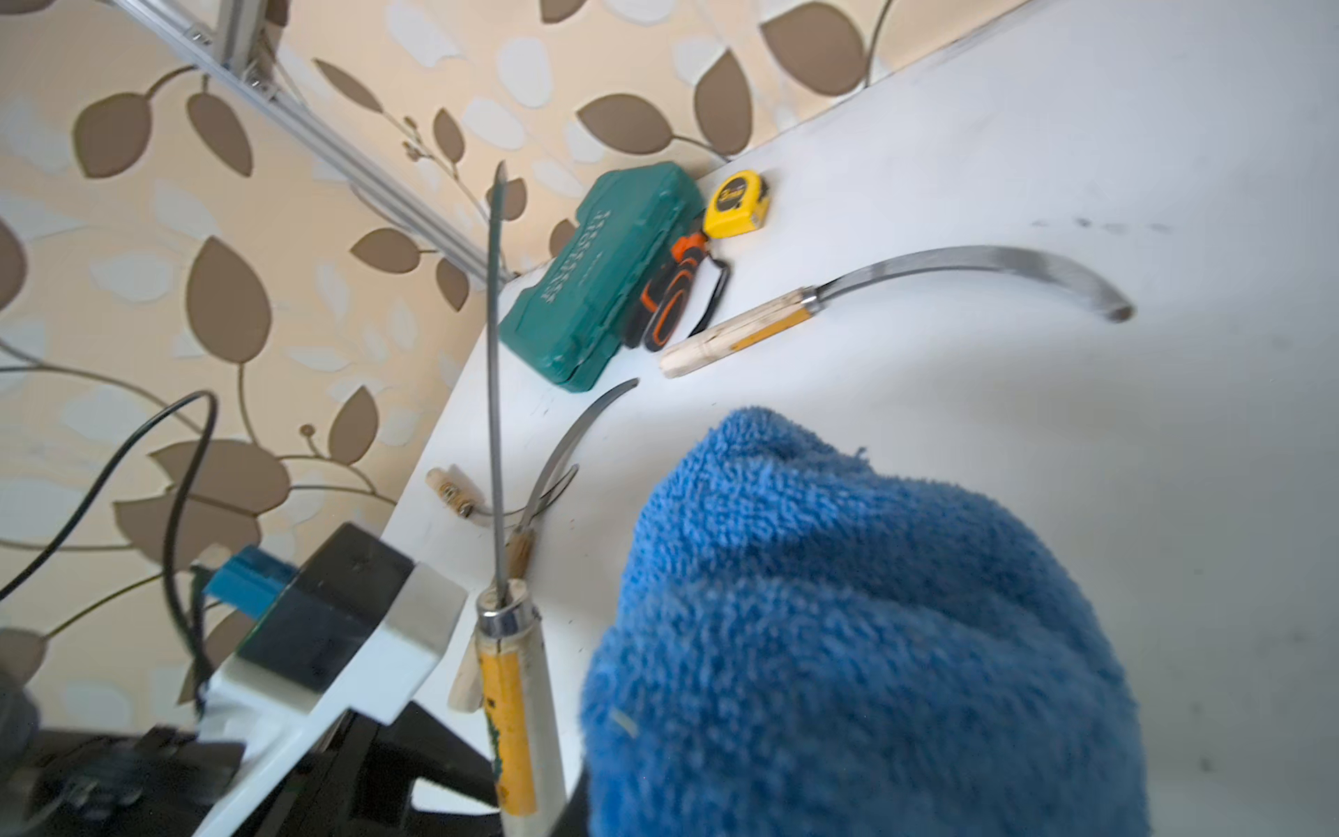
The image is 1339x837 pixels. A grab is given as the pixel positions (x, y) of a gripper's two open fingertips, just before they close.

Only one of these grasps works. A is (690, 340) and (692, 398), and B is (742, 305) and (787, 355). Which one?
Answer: B

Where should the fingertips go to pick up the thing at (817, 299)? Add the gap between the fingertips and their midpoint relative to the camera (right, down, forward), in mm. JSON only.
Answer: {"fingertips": [[739, 310], [750, 365]], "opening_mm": 60, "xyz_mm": [50, -53, 364]}

